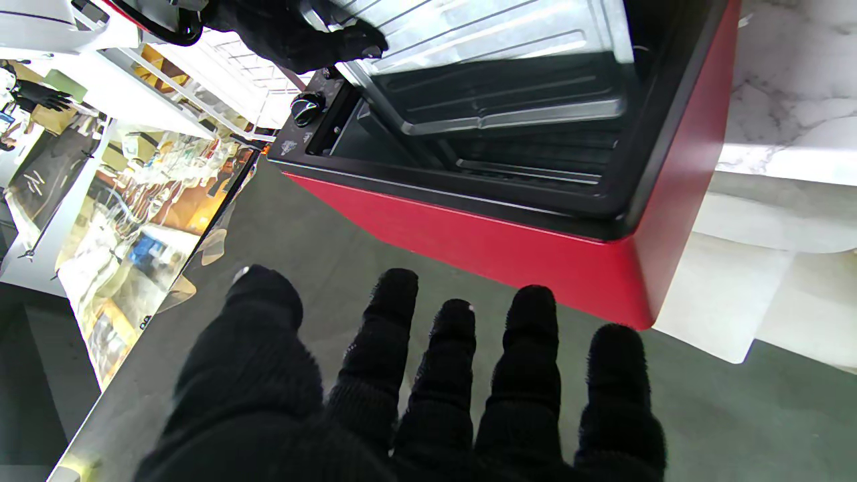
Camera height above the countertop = 10.4 in
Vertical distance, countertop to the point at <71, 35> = 8.1 in
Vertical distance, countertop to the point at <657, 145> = 6.0 in
